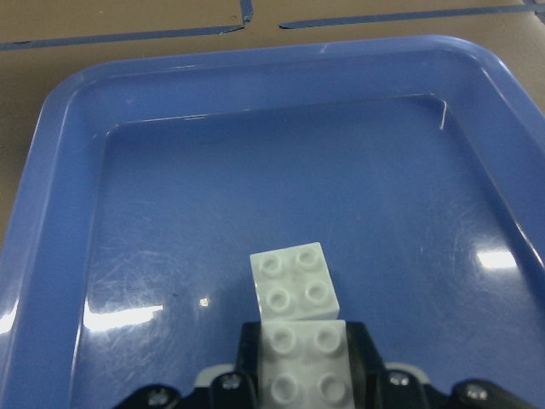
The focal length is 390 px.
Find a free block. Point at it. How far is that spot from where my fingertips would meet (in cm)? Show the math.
Where the fingertips would meet: pixel (304, 350), depth ≈ 16.0 cm
Free block: pixel (294, 279), depth ≈ 16.6 cm
Ahead = object depth - fingertip depth = 16.6 - 16.0 = 0.6 cm
Right of the fingertips ≈ -0.4 cm
Down from the fingertips ≈ -2.7 cm
Distance = sqrt(ahead^2 + right^2 + down^2) = sqrt(0.6^2 + (-0.4)^2 + (-2.7)^2) = 2.8 cm
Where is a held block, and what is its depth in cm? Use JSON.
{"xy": [303, 365], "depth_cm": 14.0}
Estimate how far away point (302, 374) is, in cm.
13.9
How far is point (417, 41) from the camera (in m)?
0.246
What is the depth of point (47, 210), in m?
0.182
